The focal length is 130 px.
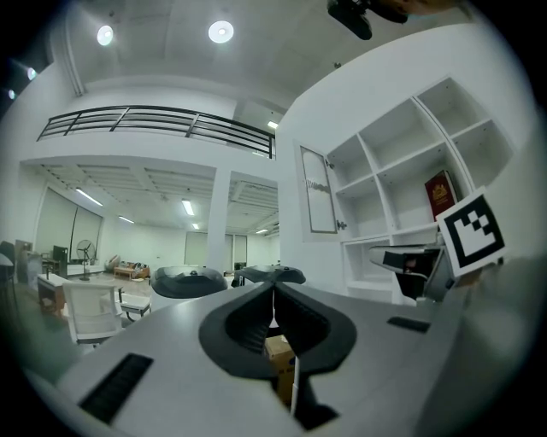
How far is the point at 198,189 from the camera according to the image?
8.697 feet

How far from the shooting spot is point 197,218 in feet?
14.628

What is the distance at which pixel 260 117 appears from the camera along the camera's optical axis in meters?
3.557

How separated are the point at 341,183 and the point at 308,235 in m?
0.562

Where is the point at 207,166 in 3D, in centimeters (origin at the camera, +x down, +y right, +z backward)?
(-72.4, -90.7, -162.0)

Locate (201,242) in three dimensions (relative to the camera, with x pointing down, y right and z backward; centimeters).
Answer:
(124.5, -352.1, -587.9)

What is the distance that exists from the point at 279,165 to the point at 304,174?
1.584 meters

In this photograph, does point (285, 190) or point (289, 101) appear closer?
point (285, 190)

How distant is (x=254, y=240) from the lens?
677.7 centimetres

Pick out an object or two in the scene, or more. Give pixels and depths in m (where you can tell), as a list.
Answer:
- red book (440, 194)
- cabinet door (319, 189): 0.736 m

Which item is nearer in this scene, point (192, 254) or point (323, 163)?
point (323, 163)

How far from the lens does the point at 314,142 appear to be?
139.3 cm

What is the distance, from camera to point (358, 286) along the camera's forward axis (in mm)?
592

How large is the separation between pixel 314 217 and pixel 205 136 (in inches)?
93.82

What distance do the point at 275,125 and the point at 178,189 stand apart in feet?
12.369

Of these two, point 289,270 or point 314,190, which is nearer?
point 314,190

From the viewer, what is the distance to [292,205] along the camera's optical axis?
5.490 feet

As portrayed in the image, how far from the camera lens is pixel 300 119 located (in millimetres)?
1666
